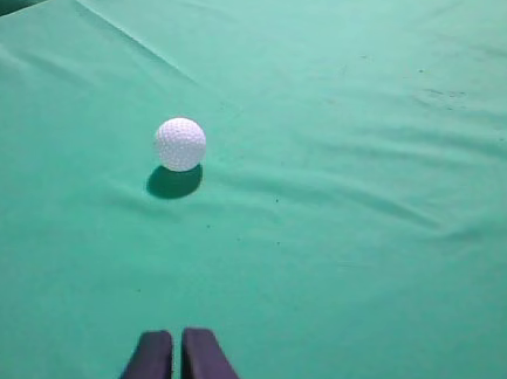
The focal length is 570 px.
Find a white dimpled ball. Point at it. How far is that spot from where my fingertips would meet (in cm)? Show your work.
Where the fingertips would meet: at (179, 374), depth ≈ 12.0 cm
White dimpled ball: at (180, 137), depth ≈ 41.1 cm
Forward = object depth - fingertip depth = 41.1 - 12.0 = 29.1 cm
Right of the fingertips ≈ 0.6 cm
Down from the fingertips ≈ -9.3 cm
Distance = √(forward² + right² + down²) = √(29.1² + 0.6² + (-9.3)²) = 30.6 cm
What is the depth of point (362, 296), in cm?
33.5
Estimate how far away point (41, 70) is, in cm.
58.3
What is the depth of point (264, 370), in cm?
30.8
